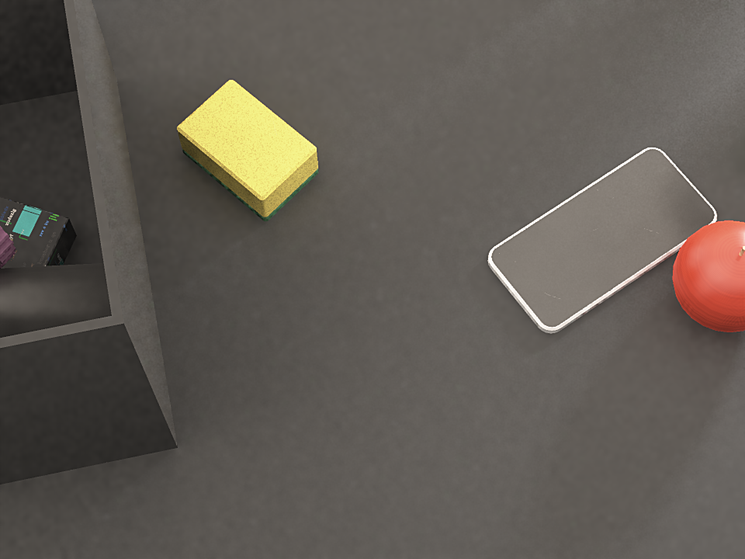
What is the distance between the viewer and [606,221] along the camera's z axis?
1.040 meters

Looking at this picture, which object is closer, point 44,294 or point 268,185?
point 44,294

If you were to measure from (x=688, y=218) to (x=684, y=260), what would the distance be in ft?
0.233

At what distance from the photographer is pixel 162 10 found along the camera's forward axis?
1129mm

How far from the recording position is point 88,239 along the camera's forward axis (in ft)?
3.425

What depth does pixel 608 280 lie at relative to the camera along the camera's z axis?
1.021 metres

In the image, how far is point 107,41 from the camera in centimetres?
111.7

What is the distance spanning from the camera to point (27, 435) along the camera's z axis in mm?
902

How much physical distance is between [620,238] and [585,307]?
60mm

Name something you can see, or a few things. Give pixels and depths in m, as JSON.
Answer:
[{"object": "phone", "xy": [600, 239], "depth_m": 1.034}]

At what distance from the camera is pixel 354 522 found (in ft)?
3.148

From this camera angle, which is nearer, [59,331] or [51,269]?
[59,331]

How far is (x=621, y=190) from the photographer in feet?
3.446

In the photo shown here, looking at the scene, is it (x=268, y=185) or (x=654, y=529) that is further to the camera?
(x=268, y=185)

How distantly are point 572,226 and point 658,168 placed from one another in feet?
0.264

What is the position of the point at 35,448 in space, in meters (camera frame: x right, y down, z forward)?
(-0.216, 0.108, 0.925)

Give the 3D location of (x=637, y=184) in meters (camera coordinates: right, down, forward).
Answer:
(0.193, -0.069, 1.052)

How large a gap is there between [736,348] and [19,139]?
0.543 metres
